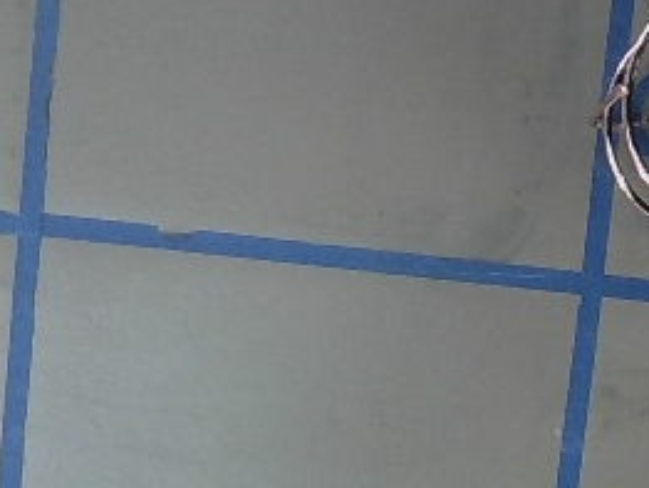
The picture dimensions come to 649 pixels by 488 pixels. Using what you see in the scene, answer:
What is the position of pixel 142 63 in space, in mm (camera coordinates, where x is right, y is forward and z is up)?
(-76, 524, 76)

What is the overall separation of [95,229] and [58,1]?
97 mm

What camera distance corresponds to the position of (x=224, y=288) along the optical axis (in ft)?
1.702

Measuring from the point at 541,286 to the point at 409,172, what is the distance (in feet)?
0.248

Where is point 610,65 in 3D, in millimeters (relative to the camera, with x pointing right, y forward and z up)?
(123, 497, 78)

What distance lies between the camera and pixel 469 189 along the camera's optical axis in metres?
0.505

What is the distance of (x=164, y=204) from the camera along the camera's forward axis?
0.523m

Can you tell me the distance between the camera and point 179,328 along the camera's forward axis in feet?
1.710

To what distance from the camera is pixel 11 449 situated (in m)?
0.531

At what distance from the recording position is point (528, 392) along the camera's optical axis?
500 mm

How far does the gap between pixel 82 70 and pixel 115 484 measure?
0.592 feet

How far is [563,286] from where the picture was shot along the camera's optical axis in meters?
0.499

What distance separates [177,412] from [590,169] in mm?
211

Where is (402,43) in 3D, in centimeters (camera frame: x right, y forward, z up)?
(3.4, 50.9, 8.6)

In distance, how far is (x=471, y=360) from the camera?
504mm

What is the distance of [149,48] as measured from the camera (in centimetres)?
52.4

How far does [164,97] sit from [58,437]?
0.156 metres

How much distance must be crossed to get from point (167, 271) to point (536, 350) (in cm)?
16.5
